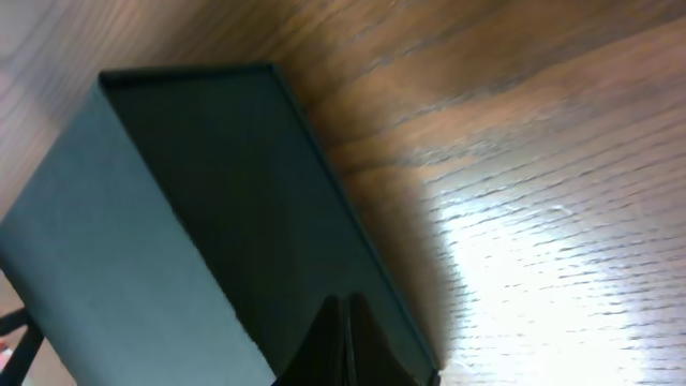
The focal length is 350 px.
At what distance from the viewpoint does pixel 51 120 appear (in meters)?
0.292

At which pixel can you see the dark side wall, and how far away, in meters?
(237, 216), 0.123 meters

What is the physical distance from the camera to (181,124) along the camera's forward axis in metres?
0.120

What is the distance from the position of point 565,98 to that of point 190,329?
0.157m

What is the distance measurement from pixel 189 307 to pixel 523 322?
0.139 m

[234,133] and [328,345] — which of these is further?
[234,133]

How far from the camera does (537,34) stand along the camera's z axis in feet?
0.378

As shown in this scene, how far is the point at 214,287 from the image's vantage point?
11.1cm

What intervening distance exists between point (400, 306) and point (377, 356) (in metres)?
0.117

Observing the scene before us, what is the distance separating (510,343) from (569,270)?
0.047 meters

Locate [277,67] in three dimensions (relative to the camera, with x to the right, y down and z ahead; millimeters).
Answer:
(-30, -59, 165)

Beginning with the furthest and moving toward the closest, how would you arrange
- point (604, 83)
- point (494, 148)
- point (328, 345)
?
point (494, 148) > point (604, 83) > point (328, 345)

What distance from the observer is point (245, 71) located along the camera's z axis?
0.493ft

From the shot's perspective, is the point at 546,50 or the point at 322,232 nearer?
the point at 546,50

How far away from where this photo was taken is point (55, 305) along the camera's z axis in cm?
19.1

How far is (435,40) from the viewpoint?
13.1 centimetres

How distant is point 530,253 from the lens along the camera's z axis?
0.142 metres

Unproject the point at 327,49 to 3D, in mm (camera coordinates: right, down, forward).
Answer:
(-5, -62, 153)
